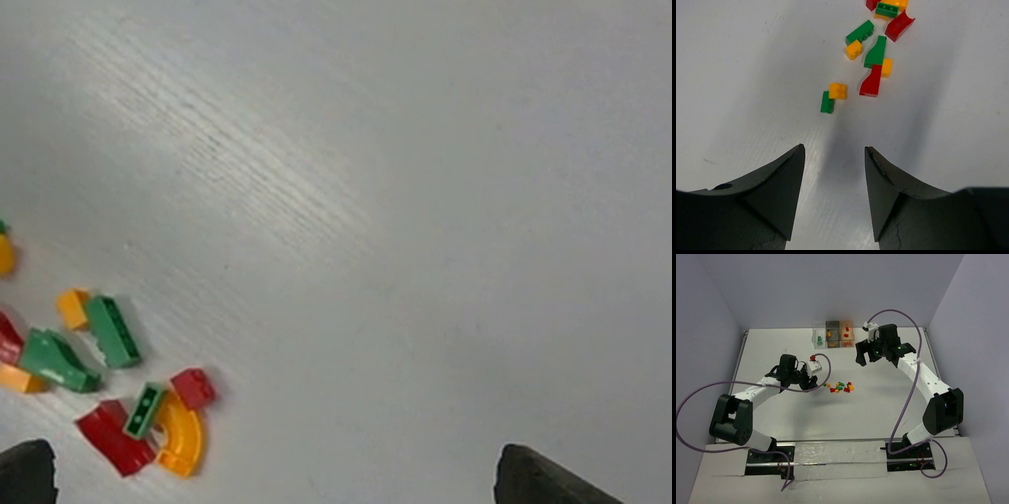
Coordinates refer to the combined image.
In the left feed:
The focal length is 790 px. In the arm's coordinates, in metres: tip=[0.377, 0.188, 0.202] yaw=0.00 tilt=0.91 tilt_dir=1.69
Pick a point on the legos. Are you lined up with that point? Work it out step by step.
Legos: pixel (112, 331)
Spot straight below the gripper: (357, 416)
Gap right in the image ≈ -0.104 m
Gap up in the image ≈ 0.036 m
Image right, in the arm's axes = (cos(yaw), sin(yaw)) = (cos(0.00), sin(0.00)) = (1.000, 0.000)
Image up, in the arm's axes = (-sin(yaw), cos(yaw)) = (0.000, 1.000)
Move = gap right × image right + gap up × image up = -0.104 × (1.000, 0.000) + 0.036 × (0.000, 1.000) = (-0.104, 0.036) m
Target = tip + move = (0.377, 0.188) + (-0.104, 0.036) = (0.273, 0.224) m
Length of the move = √((-0.104)² + 0.036²) = 0.110 m
Lined up (within 0.02 m)? 0.110 ≥ 0.02, so no
